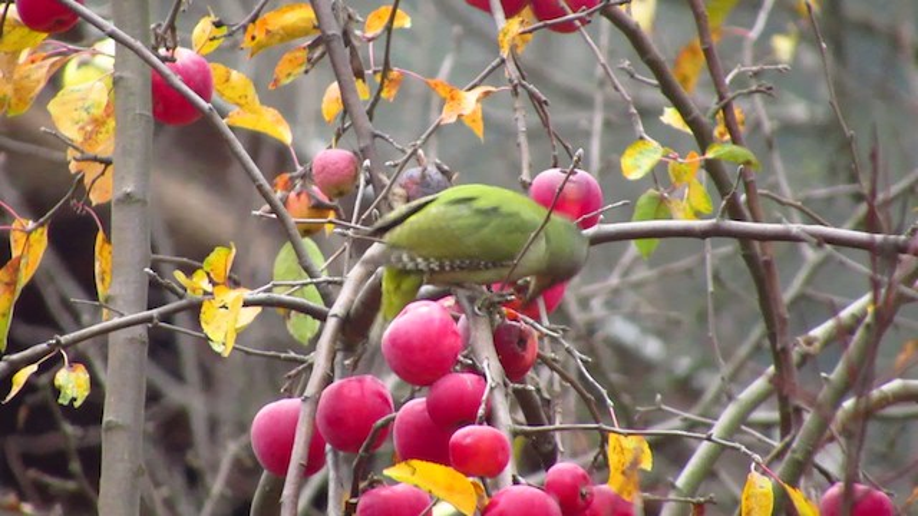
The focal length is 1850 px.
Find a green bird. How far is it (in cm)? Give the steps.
Pixel: (475, 242)
Edge pixels: (372, 234), (584, 237)
Size in pixels = √((584 - 372)² + (237 - 234)²) = 212 px
Physical size ≈ 16.8 cm
Distance = focal length · physical size / size in pixels = 1850 · 16.8 / 212 = 146.6 cm
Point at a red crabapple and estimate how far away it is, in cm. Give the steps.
Pixel: (422, 343)
Edge pixels: (409, 381), (435, 303)
Size in pixels = √((435 - 409)² + (381 - 303)²) = 82 px
Physical size ≈ 6.1 cm
Distance = focal length · physical size / size in pixels = 1850 · 6.1 / 82 = 137.6 cm
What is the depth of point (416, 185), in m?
1.57
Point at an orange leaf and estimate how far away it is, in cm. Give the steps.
Pixel: (102, 265)
Edge pixels: (102, 231), (103, 303)
Size in pixels = √((103 - 102)² + (303 - 231)²) = 72 px
Physical size ≈ 6.2 cm
Distance = focal length · physical size / size in pixels = 1850 · 6.2 / 72 = 159.3 cm
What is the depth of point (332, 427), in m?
1.36
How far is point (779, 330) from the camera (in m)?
1.80
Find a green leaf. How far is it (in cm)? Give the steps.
Pixel: (303, 293)
Edge pixels: (289, 242), (303, 344)
Size in pixels = √((303 - 289)² + (344 - 242)²) = 103 px
Physical size ≈ 8.8 cm
Distance = focal length · physical size / size in pixels = 1850 · 8.8 / 103 = 158.1 cm
